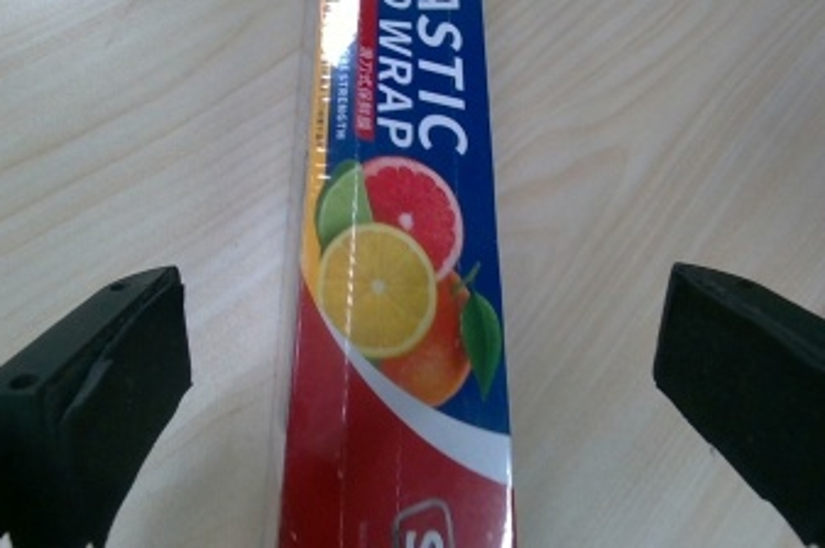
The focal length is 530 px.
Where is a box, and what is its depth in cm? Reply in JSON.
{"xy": [397, 456], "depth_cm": 11.1}
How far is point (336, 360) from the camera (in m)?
0.115
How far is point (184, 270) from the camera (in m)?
0.168
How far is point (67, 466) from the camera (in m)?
0.061
